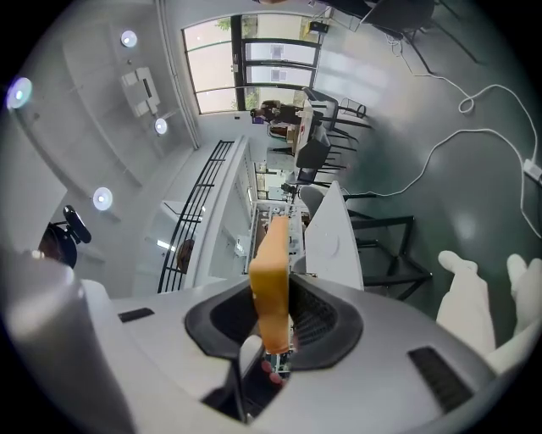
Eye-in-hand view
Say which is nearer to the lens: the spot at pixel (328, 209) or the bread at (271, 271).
Looking at the spot at pixel (328, 209) and the bread at (271, 271), the camera sits closer to the bread at (271, 271).
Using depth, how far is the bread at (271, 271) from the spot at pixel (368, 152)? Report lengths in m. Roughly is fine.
distance from the bread at (271, 271) to the spot at pixel (368, 152) is roughly 1.7 meters
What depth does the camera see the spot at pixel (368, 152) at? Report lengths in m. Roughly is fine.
From the lens, the spot at pixel (368, 152) is about 1.2 meters away.
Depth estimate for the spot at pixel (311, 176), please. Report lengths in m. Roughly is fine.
The depth at the spot at pixel (311, 176) is 2.1 meters.
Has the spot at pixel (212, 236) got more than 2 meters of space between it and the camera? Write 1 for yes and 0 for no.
1
